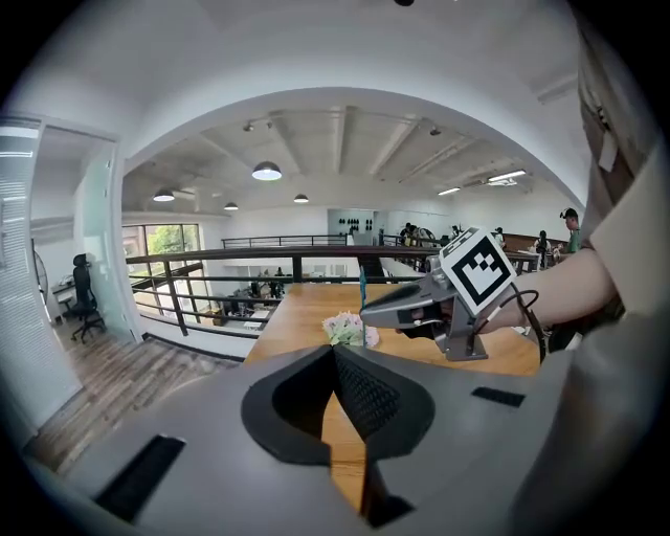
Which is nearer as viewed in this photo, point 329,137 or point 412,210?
point 329,137

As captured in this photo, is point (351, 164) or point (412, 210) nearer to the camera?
point (351, 164)

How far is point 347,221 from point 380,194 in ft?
5.08

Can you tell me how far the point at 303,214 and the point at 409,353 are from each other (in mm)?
5518

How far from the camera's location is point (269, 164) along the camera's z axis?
198.0cm

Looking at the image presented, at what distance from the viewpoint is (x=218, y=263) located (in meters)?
5.07

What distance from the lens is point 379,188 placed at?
5.08 m

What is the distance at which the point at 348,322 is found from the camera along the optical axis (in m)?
0.45

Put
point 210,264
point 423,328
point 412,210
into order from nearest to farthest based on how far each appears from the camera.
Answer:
1. point 423,328
2. point 210,264
3. point 412,210

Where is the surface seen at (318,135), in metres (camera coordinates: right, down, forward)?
(-0.349, -2.931, 2.884)

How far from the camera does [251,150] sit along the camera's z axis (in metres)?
2.92

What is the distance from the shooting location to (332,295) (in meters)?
0.78

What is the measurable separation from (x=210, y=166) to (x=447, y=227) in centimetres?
830.6

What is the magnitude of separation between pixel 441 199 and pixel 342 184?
13.227 feet

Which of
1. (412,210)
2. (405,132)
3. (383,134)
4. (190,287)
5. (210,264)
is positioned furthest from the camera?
(412,210)

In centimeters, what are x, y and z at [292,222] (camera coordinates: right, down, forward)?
(-148.6, -161.2, 537.7)

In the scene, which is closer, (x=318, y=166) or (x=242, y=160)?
(x=242, y=160)

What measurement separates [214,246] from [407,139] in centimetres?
651.8

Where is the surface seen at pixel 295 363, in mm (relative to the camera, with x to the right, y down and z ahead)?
(-21, 52, 76)

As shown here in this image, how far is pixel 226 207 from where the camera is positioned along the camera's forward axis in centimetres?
405.3

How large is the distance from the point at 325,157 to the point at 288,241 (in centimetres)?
309.8

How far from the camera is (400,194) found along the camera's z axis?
520.0 centimetres

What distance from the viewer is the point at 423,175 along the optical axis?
4.30m
